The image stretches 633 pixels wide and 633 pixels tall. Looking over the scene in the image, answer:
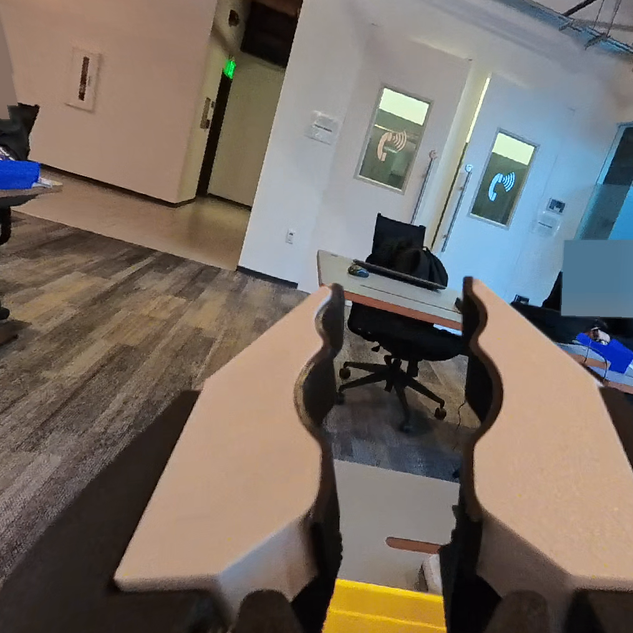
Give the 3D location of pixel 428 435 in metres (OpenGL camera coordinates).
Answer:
(0.615, -0.628, -2.572)

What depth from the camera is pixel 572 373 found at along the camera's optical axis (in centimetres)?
9.0

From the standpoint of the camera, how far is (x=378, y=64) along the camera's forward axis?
4319 mm

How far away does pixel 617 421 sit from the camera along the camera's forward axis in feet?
0.253

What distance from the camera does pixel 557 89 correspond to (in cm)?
433.8

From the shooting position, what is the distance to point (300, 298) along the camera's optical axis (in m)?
4.616

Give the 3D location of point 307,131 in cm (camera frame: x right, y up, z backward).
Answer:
(-1.6, 160.8, -450.8)

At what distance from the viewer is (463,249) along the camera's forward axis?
185.22 inches

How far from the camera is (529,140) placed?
445.5 centimetres

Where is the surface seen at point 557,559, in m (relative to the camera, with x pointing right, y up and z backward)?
(0.031, -0.031, -0.059)

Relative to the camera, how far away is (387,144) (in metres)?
4.482

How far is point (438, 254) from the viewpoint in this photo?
468.9 centimetres

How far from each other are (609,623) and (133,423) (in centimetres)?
216.1
